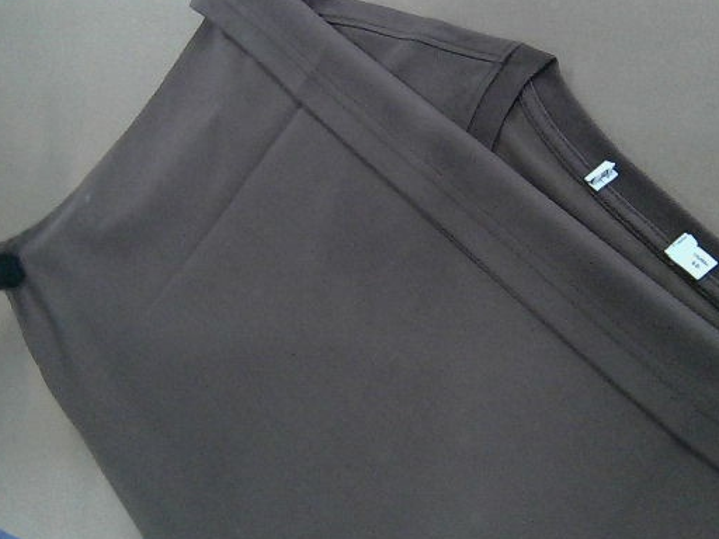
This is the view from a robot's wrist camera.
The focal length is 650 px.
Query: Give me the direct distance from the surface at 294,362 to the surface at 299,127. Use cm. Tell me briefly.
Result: About 13.6 cm apart.
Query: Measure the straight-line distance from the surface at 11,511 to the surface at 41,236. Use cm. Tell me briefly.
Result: Looks like 18.6 cm.
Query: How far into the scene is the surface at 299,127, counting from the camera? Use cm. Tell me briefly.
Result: 37.8 cm, roughly.
